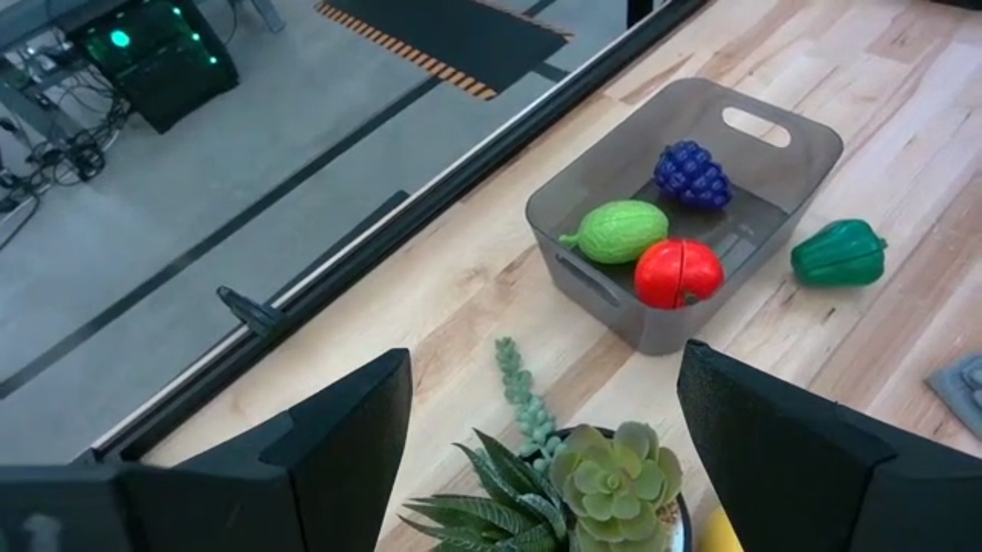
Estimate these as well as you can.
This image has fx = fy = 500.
Prompt: In which direction, rightward or leftward from the camera, would a sideways sweep of the dark green pepper located at (837, 259) bring it into contact with the light green round fruit located at (625, 224)?
(A) rightward
(B) leftward
Response: B

Prompt: Using a depth slice that isolates whichever of the potted plant located at (580, 491) and the light green round fruit located at (625, 224) is nearer, would the slice exclude the light green round fruit located at (625, 224)?
(A) no
(B) yes
Response: B

Prompt: Stretching a string straight from the camera to each, which of the potted plant located at (580, 491) or the light green round fruit located at (625, 224) needs less string?
(A) the potted plant
(B) the light green round fruit
Response: A

